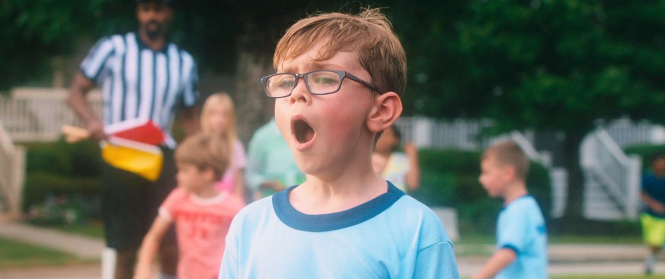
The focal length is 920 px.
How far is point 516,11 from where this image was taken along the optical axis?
17094mm

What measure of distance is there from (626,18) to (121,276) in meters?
13.8

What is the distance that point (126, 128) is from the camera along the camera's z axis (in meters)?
5.55

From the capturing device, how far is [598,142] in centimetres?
2483

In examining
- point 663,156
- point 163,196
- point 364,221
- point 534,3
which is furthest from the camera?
point 534,3

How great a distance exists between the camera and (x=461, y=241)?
55.2 feet

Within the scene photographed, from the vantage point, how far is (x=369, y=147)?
2.25 m

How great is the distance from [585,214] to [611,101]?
266 inches

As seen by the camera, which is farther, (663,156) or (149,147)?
(663,156)

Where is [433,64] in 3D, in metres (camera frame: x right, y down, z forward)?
(2.08, -1.55, 18.95)

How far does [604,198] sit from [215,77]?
34.8 ft

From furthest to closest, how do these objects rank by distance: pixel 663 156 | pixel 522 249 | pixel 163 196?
pixel 663 156 > pixel 163 196 > pixel 522 249

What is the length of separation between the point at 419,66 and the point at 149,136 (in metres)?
13.6

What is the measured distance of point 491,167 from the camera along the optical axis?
5449 mm

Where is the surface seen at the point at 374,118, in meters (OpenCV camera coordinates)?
(0.10, -0.05, 2.21)

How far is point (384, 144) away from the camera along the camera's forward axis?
789 centimetres

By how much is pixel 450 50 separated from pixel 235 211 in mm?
13714

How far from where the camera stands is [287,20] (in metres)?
14.2

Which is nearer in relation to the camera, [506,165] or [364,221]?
[364,221]

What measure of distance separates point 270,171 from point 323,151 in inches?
191

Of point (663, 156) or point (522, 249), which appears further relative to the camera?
point (663, 156)

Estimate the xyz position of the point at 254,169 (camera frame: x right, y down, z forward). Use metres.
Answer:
(-0.60, 0.23, 7.11)

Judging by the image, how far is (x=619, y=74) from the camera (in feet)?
54.9
